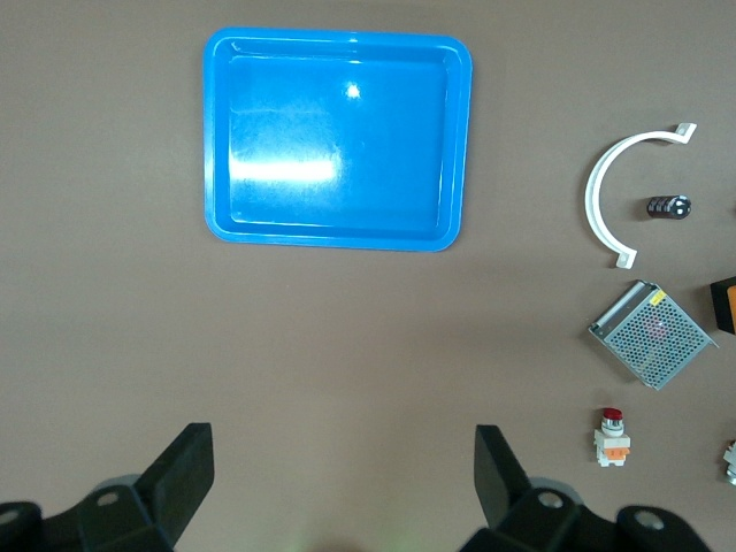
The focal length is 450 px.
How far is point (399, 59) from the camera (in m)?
0.57
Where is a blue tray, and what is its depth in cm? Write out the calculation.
Location: (336, 129)
Opposite edges: (203, 132), (464, 145)
Apparent size = √((464 − 203)² + (145 − 132)²) = 261 px
Real size ≈ 33.2 cm
Distance = focal length × real size / apparent size = 450 × 33.2 / 261 = 57.2 cm
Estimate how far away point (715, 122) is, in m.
0.58
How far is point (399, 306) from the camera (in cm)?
62.5
